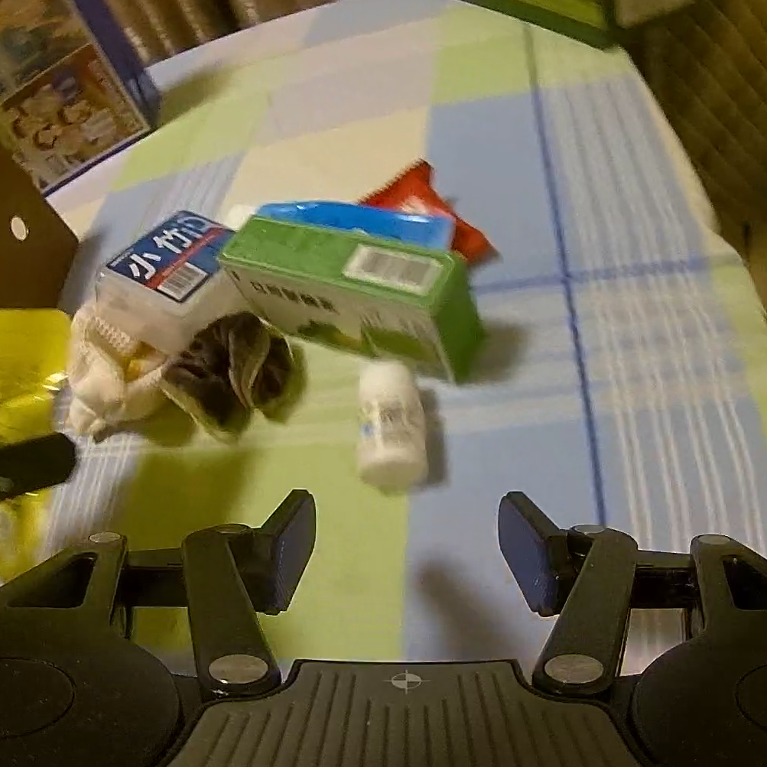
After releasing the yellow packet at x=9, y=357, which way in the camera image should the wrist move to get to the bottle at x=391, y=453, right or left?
right
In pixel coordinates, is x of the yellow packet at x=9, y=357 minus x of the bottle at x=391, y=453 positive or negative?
negative
